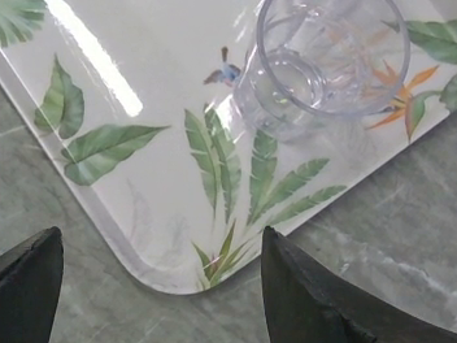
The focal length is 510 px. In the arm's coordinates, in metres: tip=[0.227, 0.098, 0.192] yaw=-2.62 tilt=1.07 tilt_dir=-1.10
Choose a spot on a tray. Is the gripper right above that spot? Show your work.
Tray: pixel (108, 13)
Where the gripper would land: (147, 261)
Gap right in the image ≈ -0.029 m
Gap up in the image ≈ 0.168 m
Image right, in the arm's axes = (cos(yaw), sin(yaw)) = (cos(-2.62), sin(-2.62)) = (-0.867, -0.498)
Image up, in the arm's axes = (-sin(yaw), cos(yaw)) = (0.498, -0.867)
Move = gap right × image right + gap up × image up = -0.029 × (-0.867, -0.498) + 0.168 × (0.498, -0.867) = (0.109, -0.131) m
New position = tip + move = (0.227, 0.098) + (0.109, -0.131) = (0.336, -0.033) m
Length of the move = √(0.109² + (-0.131)²) = 0.170 m
Lined up (within 0.02 m)? 0.170 ≥ 0.02, so no
